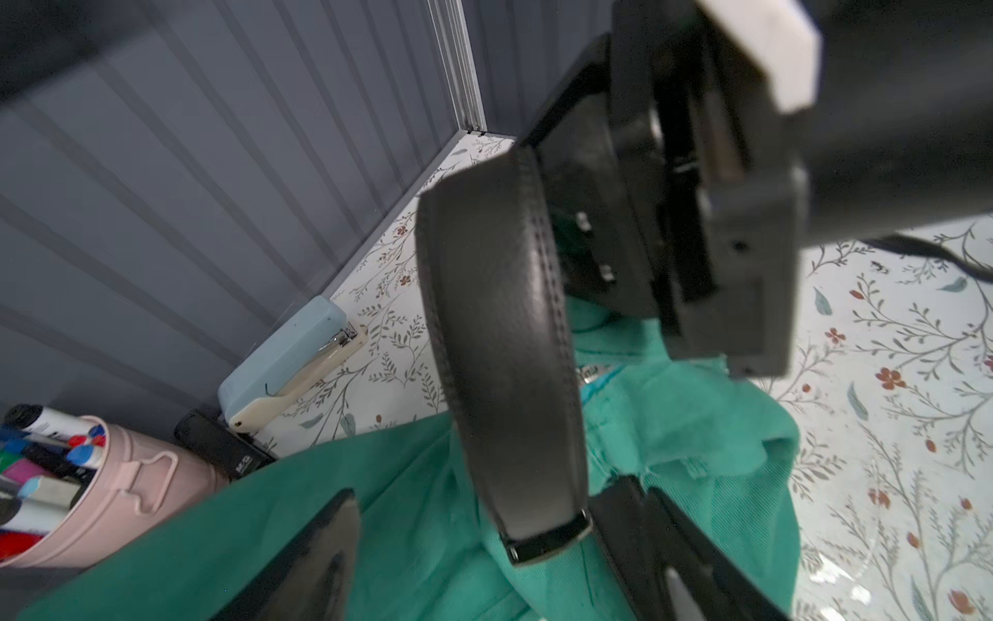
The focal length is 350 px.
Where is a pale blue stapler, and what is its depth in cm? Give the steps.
Position in the image: (312, 343)
Edge pixels: (266, 340), (307, 389)
Size in pixels = √((307 − 266)² + (389 − 340)²) = 64 px
Actual size ≈ 6.4 cm
Distance = focal length × actual size ÷ size in pixels = 350 × 6.4 ÷ 64 = 35.0 cm
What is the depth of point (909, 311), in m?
0.319
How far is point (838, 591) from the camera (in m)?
0.229
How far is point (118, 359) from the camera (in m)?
0.321
